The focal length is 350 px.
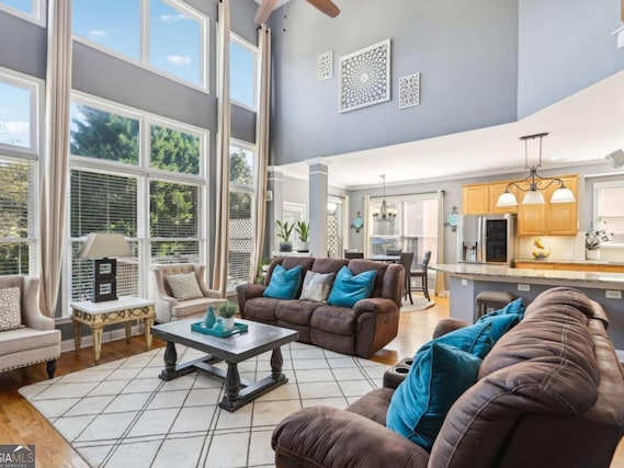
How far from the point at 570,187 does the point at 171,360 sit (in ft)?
21.9

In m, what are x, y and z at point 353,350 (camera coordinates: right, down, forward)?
(0.44, 1.22, 3.65)

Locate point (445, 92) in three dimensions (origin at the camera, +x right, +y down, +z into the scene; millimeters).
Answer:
(1777, -1877, 4593)

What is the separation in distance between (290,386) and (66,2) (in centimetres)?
465

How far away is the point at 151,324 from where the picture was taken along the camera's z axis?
12.9ft

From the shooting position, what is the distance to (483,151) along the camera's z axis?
17.8 ft

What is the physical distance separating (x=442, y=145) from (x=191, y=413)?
4.58 metres

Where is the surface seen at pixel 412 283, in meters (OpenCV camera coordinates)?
(2.39, 1.17, 8.19)

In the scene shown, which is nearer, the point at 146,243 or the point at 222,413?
the point at 222,413

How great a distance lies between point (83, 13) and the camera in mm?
4211

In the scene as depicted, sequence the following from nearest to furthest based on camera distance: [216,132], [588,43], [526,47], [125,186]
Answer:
[588,43], [526,47], [125,186], [216,132]

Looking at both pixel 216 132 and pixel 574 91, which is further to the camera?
pixel 216 132

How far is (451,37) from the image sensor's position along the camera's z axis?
4530 mm

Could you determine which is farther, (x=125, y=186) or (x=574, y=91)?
(x=125, y=186)

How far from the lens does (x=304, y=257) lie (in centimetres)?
488

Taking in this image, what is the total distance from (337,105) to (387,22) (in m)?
1.37

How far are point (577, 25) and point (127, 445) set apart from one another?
4.93m

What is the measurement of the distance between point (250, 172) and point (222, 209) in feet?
3.79

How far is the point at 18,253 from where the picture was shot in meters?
3.71

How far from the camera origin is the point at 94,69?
4233 millimetres

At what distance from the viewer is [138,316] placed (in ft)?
12.4

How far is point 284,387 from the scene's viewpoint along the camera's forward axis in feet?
9.58

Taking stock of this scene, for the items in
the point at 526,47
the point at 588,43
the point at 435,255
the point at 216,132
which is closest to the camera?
the point at 588,43
